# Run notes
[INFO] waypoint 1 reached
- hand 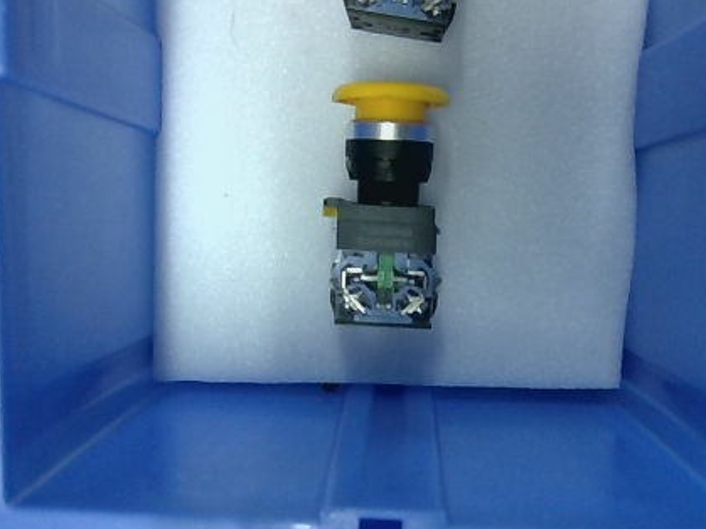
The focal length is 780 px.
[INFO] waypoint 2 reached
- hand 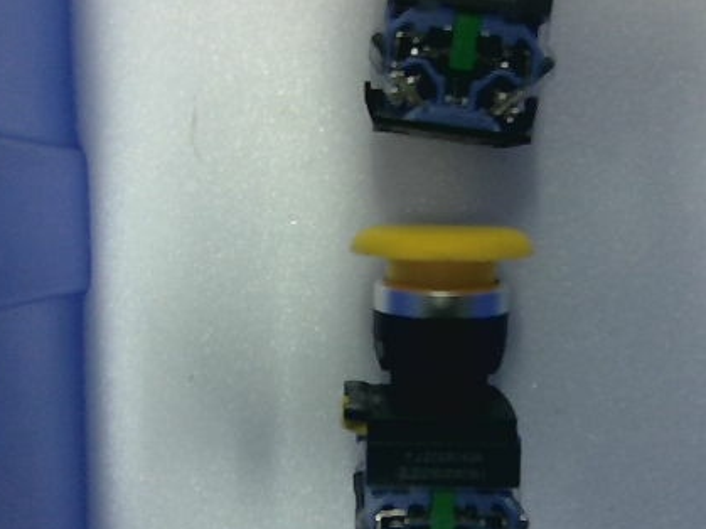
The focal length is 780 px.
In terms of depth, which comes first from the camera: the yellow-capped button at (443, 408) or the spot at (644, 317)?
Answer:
the yellow-capped button at (443, 408)
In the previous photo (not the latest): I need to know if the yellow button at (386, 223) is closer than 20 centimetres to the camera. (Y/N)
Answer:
N
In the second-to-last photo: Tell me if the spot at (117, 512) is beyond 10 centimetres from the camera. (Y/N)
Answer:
Y
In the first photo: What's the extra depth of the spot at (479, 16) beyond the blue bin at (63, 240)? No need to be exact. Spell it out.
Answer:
six centimetres
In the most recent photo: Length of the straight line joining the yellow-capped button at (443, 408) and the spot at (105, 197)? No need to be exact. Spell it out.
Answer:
nine centimetres
